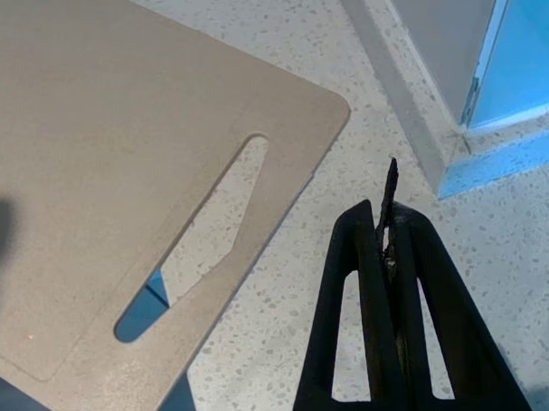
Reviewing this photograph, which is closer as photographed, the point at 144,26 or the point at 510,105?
the point at 510,105

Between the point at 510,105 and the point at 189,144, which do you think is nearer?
the point at 510,105

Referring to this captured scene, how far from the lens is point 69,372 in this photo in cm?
34.2

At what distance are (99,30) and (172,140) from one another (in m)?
0.117

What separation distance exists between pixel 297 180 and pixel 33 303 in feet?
0.586

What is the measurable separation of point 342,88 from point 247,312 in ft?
0.560

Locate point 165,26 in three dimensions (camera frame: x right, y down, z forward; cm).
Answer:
(-8.0, -13.2, 44.7)

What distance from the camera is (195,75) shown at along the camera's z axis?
0.425m

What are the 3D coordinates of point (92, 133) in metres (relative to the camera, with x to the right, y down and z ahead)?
(-0.123, -0.049, 0.413)

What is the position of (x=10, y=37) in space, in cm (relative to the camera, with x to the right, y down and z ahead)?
(-19.5, -12.4, 45.7)

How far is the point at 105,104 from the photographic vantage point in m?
0.422

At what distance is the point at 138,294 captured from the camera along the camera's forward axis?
358 millimetres

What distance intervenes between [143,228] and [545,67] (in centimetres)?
25.1

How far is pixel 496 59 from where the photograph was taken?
0.844ft

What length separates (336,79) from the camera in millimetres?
412

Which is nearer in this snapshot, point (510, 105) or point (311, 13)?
point (510, 105)

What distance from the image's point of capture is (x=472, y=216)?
351 millimetres

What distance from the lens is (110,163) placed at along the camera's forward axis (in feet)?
1.313

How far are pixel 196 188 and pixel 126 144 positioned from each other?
0.062 metres

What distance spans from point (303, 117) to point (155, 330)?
0.556ft

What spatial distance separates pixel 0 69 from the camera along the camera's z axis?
1.462 feet
